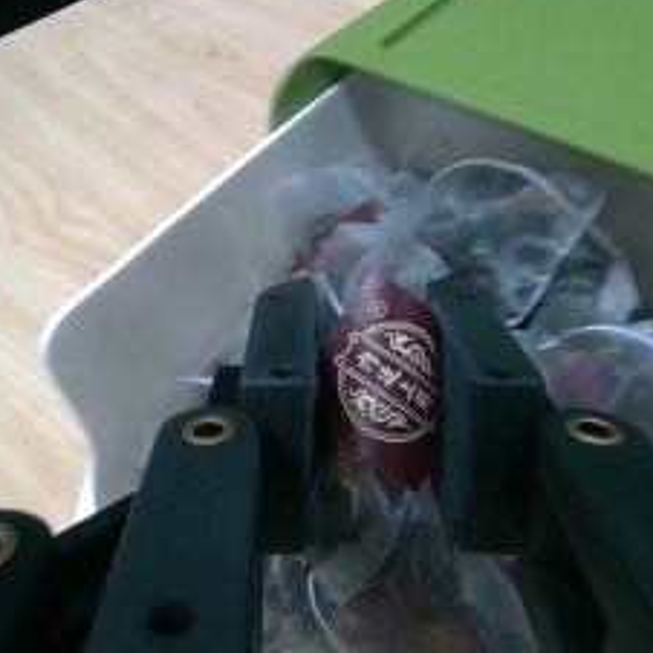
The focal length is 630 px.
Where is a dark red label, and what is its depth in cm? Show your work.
Pixel: (382, 353)
Endpoints: (379, 275), (379, 466)
Size in the image = 466 - 275 = 191 px
True size ≈ 2.8 cm
Distance = focal length × true size / size in the image = 630 × 2.8 / 191 = 9.2 cm
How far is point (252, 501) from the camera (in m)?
0.061
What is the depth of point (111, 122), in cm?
37.1
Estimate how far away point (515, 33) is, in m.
0.167
